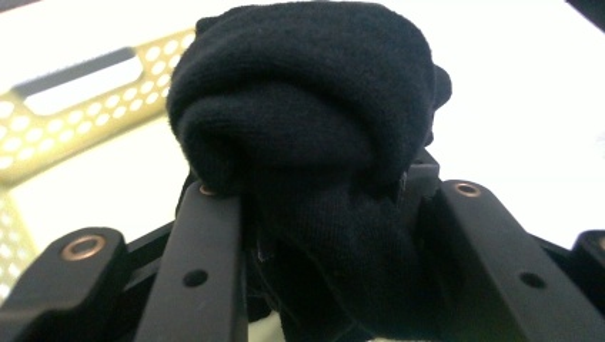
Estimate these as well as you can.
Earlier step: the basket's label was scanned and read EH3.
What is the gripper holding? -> The gripper is holding a bunched-up piece of black fabric.
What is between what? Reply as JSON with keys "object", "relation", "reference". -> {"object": "black fabric", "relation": "between", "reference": "gripper jaws"}
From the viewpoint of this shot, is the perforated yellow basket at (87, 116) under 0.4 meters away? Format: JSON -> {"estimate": true}
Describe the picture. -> A dark gripper holds crumpled black fabric in front of a bright background, with a yellow perforated basket on the left.
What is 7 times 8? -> 56
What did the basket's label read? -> EH3
